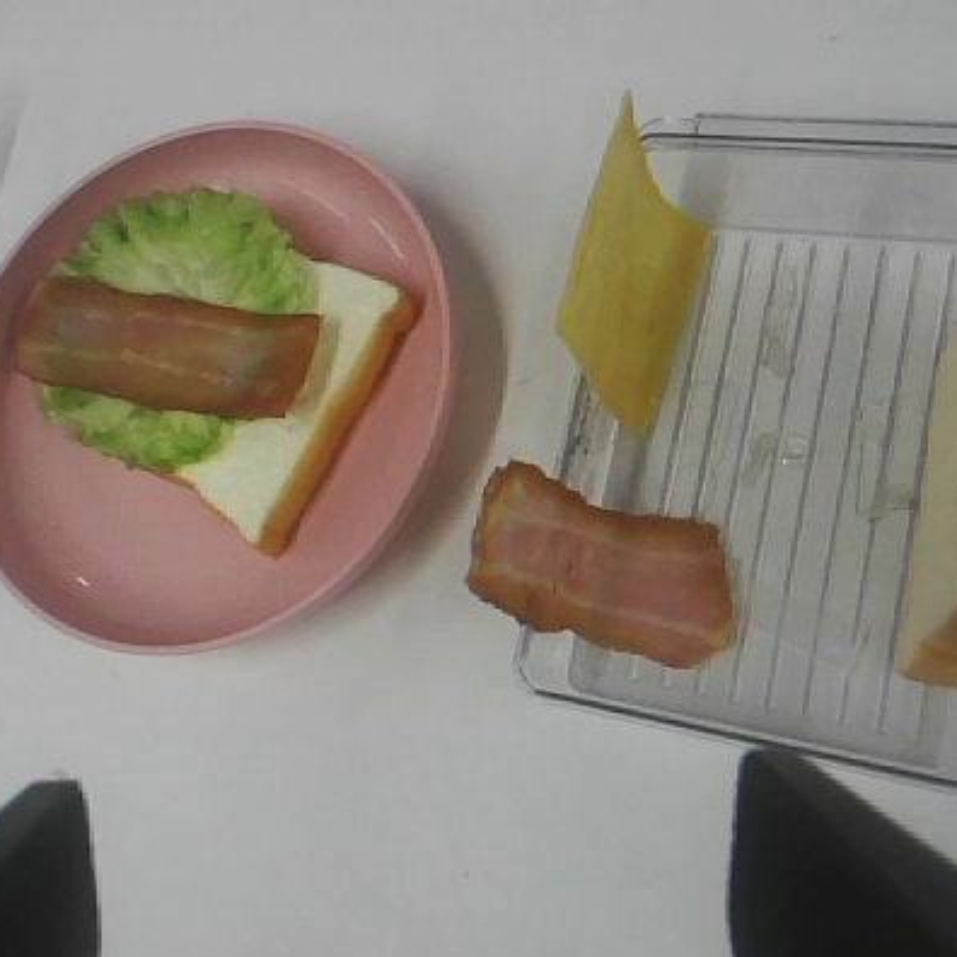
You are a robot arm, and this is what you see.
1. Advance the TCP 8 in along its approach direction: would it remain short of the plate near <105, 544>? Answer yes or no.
Yes
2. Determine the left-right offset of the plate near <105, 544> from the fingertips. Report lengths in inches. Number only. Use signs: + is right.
-4.1
